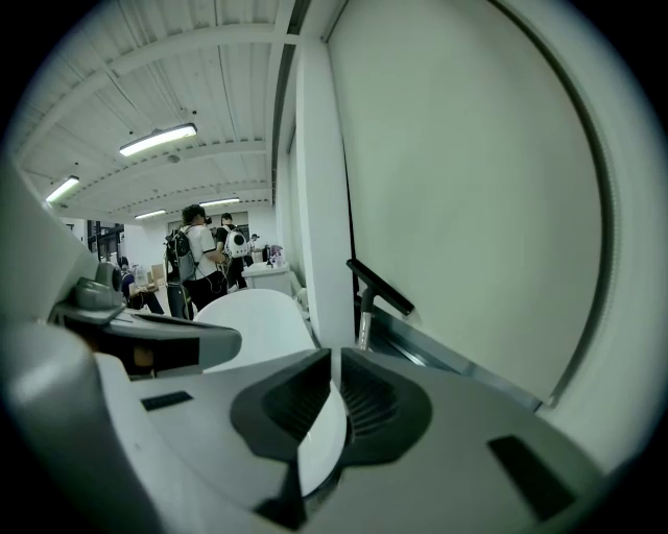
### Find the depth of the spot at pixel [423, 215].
0.366 m from the camera.

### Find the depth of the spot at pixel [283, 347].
1.009 m from the camera.

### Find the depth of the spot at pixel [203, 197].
3.447 m from the camera.

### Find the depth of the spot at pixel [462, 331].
0.293 m from the camera.

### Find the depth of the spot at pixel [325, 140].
0.648 m from the camera.

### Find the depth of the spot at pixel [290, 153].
2.057 m from the camera.

